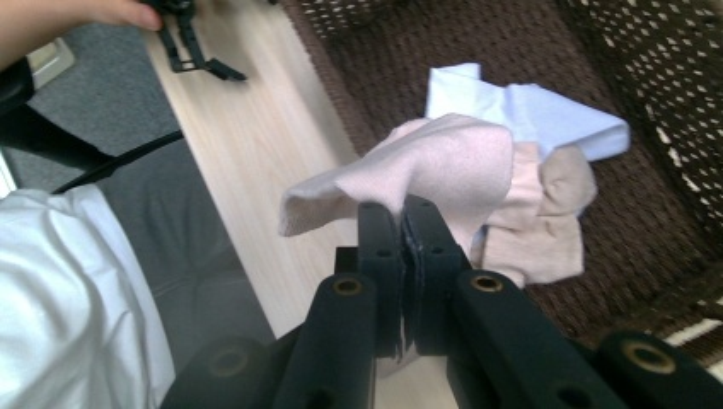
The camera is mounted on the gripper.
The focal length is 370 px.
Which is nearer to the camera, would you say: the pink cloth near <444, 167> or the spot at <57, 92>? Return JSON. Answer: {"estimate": "pink cloth near <444, 167>"}
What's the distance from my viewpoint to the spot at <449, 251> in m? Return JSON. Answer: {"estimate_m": 0.080}
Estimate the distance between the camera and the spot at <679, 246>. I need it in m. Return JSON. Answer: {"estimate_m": 0.341}
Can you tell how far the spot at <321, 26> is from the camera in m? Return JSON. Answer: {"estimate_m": 0.371}
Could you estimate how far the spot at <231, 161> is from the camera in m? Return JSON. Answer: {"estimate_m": 0.404}
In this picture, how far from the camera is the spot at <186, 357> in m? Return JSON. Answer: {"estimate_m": 0.475}
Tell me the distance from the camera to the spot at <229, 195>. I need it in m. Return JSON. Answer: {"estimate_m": 0.402}
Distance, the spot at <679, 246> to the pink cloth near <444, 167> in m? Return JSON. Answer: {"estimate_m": 0.349}
